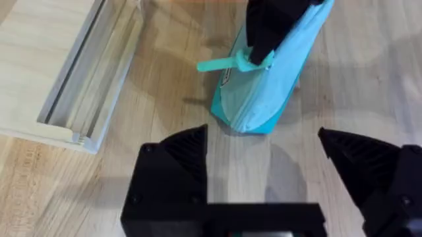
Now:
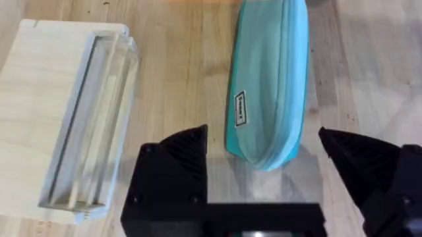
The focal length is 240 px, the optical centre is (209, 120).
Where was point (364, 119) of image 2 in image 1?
[338, 101]
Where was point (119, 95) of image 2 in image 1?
[121, 47]
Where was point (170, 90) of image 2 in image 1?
[169, 53]
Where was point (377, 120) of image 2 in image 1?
[349, 104]
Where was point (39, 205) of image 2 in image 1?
[37, 121]
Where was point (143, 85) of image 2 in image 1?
[144, 46]
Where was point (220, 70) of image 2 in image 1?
[218, 44]
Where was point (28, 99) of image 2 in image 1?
[38, 30]
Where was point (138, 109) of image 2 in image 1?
[137, 66]
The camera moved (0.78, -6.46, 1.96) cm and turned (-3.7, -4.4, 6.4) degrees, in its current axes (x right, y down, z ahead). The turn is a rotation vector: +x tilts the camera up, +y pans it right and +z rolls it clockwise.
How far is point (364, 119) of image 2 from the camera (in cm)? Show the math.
Same point in image 1: (338, 101)
Lens distortion: small
Without the rotation = (338, 101) rotated by (3.7, 4.4, -6.4) degrees = (360, 68)
Parallax in y = 68 − 119 = -51 px
Pixels from centre = 68 − 120 = -52 px
Depth = (focal length × move down − pixels from centre × move ahead) / parallax = (240 × (-6.46) − (-52) × 1.96) / (-51) = (-1550.4 − (-101.92)) / (-51) = -1448.48 / (-51) = 28.4 cm
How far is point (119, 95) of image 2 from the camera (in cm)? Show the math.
Same point in image 1: (121, 47)
Lens distortion: small
Without the rotation = (121, 47) rotated by (3.7, 4.4, -6.4) degrees = (131, 41)
Parallax in y = 41 − 95 = -54 px
Pixels from centre = 41 − 120 = -79 px
Depth = (focal length × move down − pixels from centre × move ahead) / parallax = (240 × (-6.46) − (-79) × 1.96) / (-54) = (-1550.4 − (-154.84)) / (-54) = -1395.56 / (-54) = 25.8 cm
